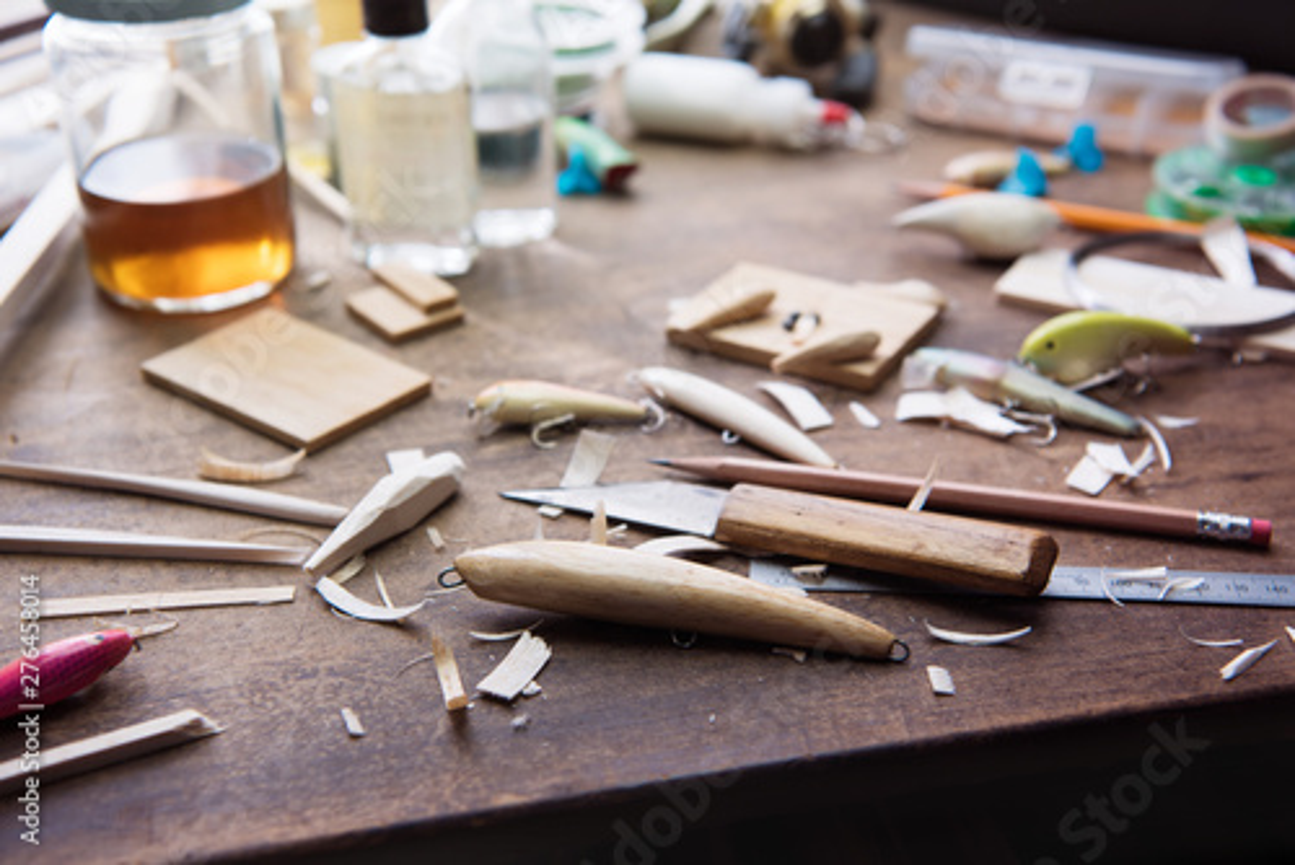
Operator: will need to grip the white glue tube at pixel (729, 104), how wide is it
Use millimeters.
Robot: Approx. 36 millimeters
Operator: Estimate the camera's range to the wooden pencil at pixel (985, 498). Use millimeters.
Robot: Approx. 517 millimeters
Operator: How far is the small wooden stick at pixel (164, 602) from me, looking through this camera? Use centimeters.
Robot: Approx. 48.3 centimeters
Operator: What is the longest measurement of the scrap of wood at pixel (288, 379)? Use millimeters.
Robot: Approx. 93 millimeters
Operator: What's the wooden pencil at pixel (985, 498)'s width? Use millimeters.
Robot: Approx. 8 millimeters
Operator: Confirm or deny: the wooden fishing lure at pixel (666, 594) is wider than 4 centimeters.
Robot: No
